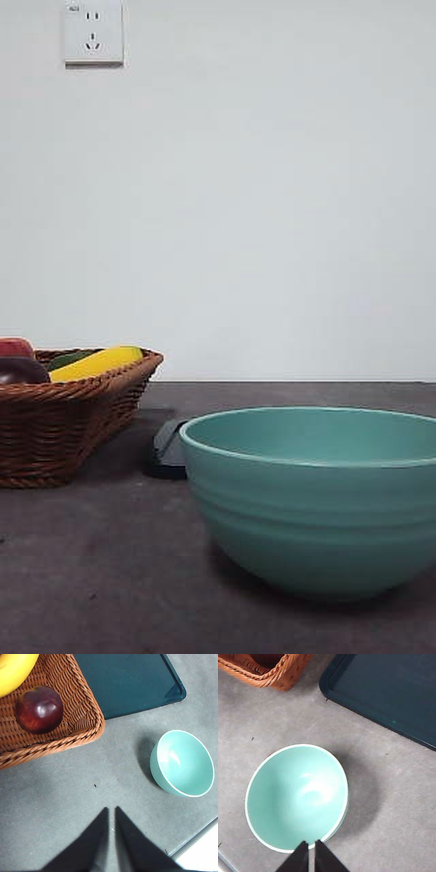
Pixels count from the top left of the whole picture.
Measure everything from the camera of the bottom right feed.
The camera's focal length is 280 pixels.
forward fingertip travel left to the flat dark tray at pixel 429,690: 10 inches
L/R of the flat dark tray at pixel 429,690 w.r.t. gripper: Right
